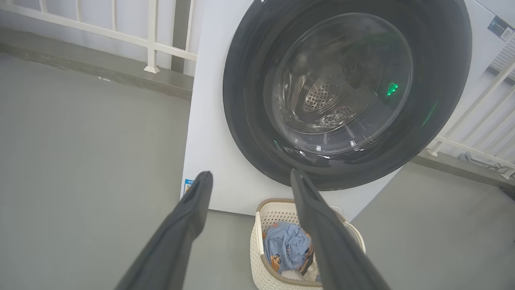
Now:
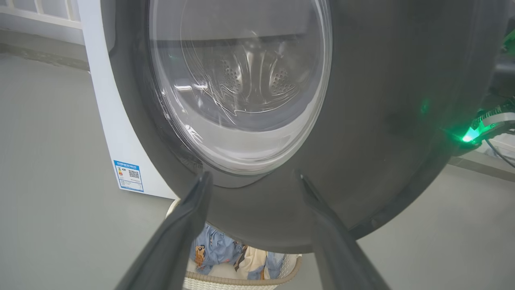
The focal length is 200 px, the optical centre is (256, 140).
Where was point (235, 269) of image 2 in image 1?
[302, 273]
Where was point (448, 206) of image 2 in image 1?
[439, 206]
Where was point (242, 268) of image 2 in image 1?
[312, 272]
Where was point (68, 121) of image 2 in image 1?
[97, 134]
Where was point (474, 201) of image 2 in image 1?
[456, 201]
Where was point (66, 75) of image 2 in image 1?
[75, 80]
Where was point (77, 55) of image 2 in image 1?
[86, 59]
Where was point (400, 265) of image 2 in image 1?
[416, 258]
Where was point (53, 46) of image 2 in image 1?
[57, 48]
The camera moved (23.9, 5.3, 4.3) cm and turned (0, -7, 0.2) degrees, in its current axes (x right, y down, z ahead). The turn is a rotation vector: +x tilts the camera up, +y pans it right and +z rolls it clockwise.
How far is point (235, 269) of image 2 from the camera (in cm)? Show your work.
Match in image 1: (302, 273)
Lens distortion: small
Corrected for the turn = (302, 273) rotated by (0, 7, -0.2) degrees = (329, 278)
Shift in x = 329 − 235 = 94 px
Pixels from centre = 329 − 256 = 73 px
Depth = (focal length × move right − pixels from centre × move ahead) / shift = (200 × 23.9 − 73 × 4.3) / 94 = (4780 − 313.9) / 94 = 4466.1 / 94 = 47.5 cm
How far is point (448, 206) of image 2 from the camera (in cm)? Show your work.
Match in image 1: (439, 206)
Lens distortion: too large to triangulate
Depth ≈ 88.8 cm
